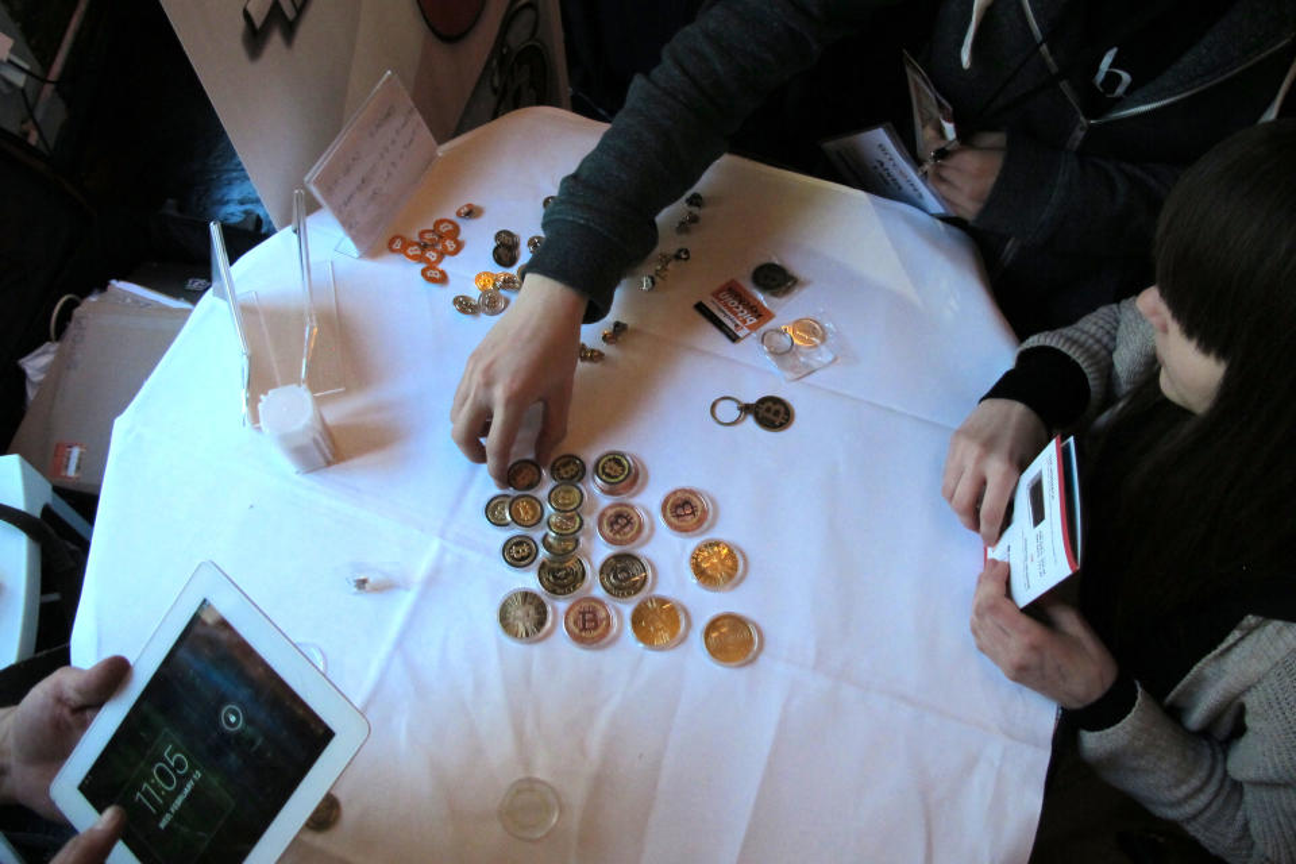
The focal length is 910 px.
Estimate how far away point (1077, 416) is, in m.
0.921
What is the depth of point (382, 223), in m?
1.018
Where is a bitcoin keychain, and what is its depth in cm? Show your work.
Location: (759, 412)
Edge pixels: (712, 408), (794, 415)
Size in pixels = √((794 - 712)² + (415 - 408)²) = 82 px
True size ≈ 8.2 cm
Depth = focal length × true size / size in pixels = 910 × 8.2 / 82 = 91.0 cm
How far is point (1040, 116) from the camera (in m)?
0.985
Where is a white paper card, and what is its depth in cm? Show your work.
Location: (374, 164)
Edge pixels: (344, 231), (404, 88)
Size in pixels = √((404 - 344)² + (231 - 88)²) = 155 px
True size ≈ 16.8 cm
Depth = focal length × true size / size in pixels = 910 × 16.8 / 155 = 98.6 cm
